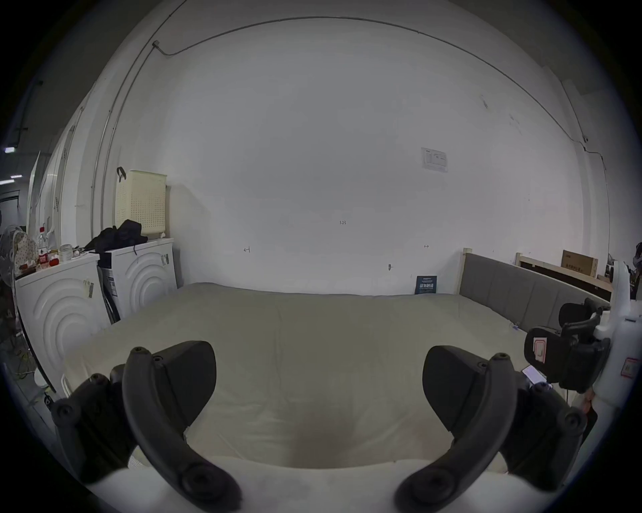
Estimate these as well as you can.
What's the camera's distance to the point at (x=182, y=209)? 118.3 cm
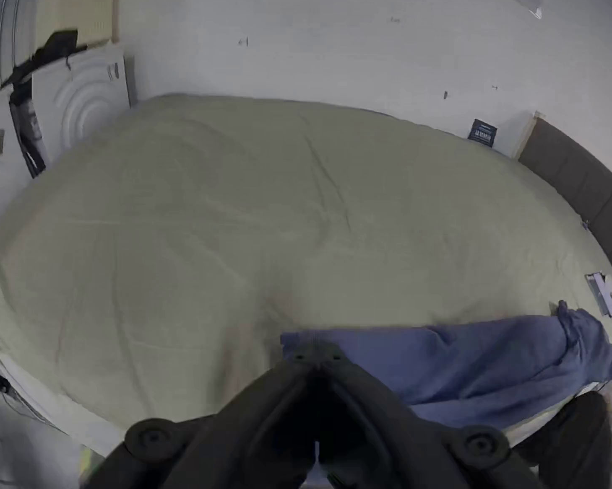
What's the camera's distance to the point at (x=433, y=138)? 78.7 cm
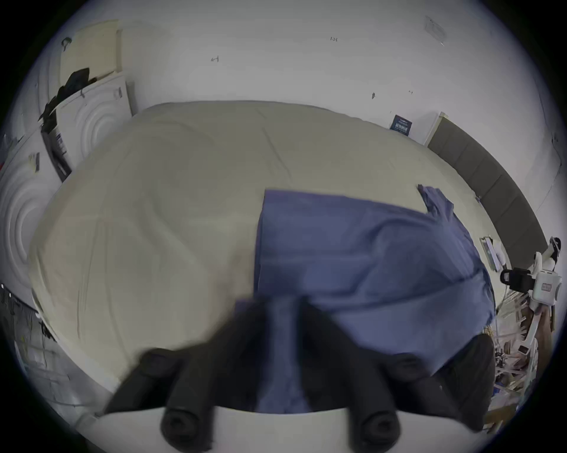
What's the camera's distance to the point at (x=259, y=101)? 73.1 cm
